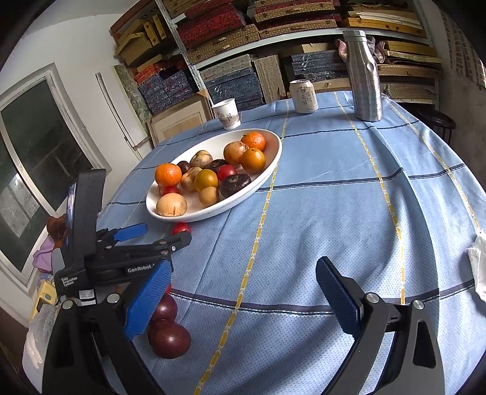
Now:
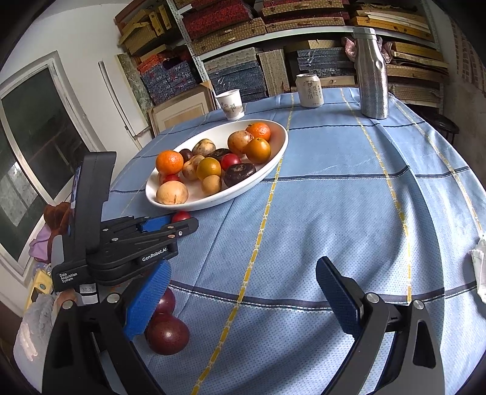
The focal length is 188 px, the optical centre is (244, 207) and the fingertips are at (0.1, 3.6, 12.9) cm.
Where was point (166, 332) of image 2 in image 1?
[169, 336]
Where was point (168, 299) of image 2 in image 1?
[170, 306]
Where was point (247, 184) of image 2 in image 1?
[242, 195]
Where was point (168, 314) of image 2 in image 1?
[170, 321]
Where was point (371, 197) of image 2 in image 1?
[364, 202]
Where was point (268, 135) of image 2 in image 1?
[263, 144]
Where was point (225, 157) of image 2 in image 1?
[221, 168]
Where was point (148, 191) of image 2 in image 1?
[149, 203]
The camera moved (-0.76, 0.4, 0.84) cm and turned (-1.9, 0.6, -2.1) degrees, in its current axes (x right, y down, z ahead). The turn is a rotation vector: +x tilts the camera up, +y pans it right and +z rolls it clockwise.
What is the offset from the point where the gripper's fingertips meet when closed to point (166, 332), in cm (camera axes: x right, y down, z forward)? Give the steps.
Match in image 1: (169, 336)
Lens distortion: too large to triangulate
Depth ≈ 11.3 cm
Right of the camera ≈ -6.0 cm
Down from the camera ≈ 9.7 cm
From the fingertips = (right, down, depth) - fingertips = (-6.0, 9.7, 11.3) - (0.1, 3.6, 12.9) = (-6.1, 6.1, -1.6) cm
Between the fingers? no
